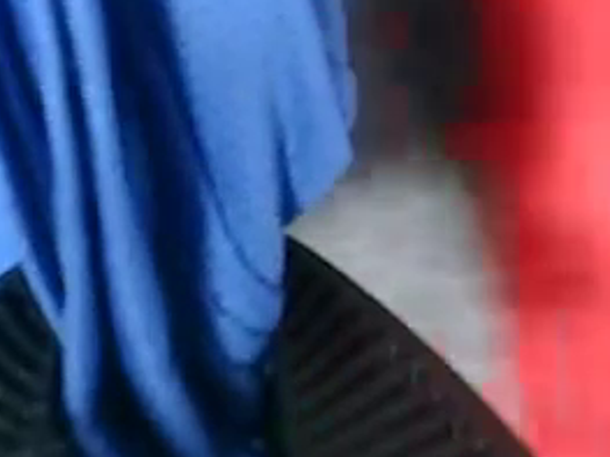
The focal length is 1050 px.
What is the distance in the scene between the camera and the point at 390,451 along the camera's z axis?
99 mm

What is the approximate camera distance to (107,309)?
0.11 m

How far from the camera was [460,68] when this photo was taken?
0.18 metres

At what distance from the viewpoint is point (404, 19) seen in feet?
0.58

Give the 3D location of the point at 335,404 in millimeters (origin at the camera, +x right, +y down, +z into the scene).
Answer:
(3, 17, 105)

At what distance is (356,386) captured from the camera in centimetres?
10.7

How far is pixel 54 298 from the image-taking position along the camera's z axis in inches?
4.49

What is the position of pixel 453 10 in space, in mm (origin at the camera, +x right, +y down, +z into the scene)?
(25, -36, 174)

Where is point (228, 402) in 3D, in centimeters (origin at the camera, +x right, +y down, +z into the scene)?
(-0.9, 1.9, 12.1)

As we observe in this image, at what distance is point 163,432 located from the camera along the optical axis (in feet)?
0.38

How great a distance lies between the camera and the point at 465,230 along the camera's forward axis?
20.2 cm

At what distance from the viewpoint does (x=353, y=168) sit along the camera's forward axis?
194mm
